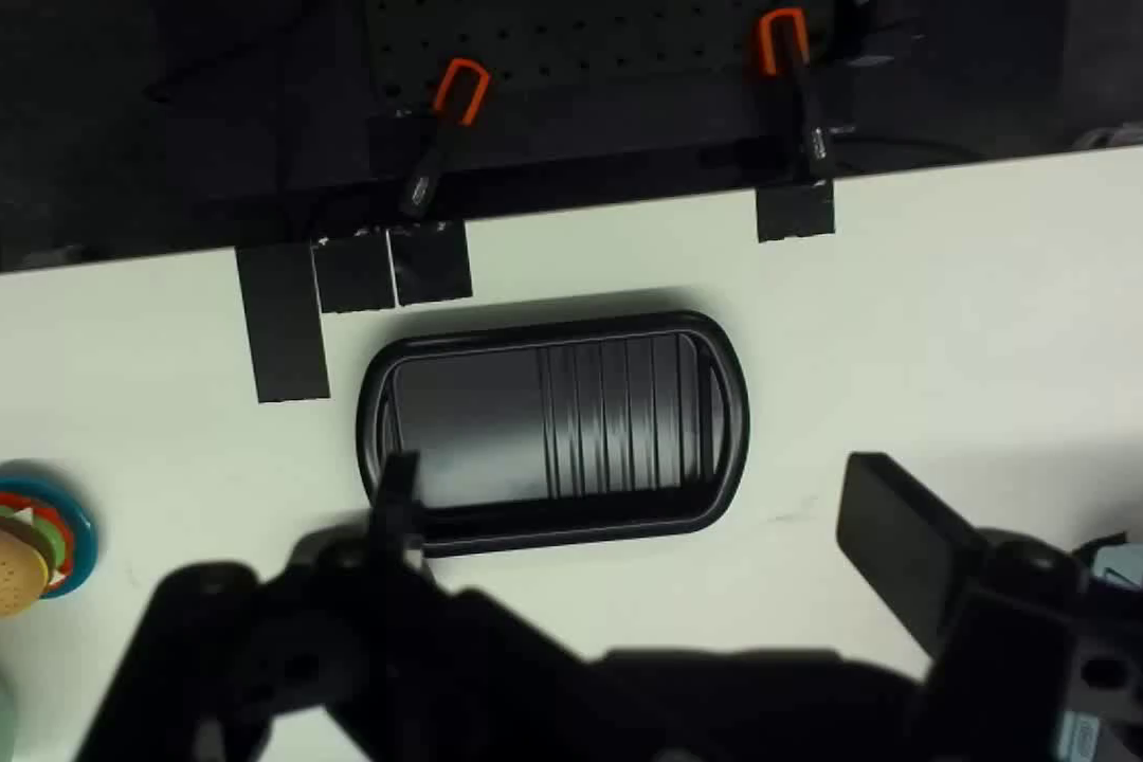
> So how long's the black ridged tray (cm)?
26.3 centimeters
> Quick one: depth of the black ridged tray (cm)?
52.7 centimeters
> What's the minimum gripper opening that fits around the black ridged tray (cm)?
15.0 centimeters
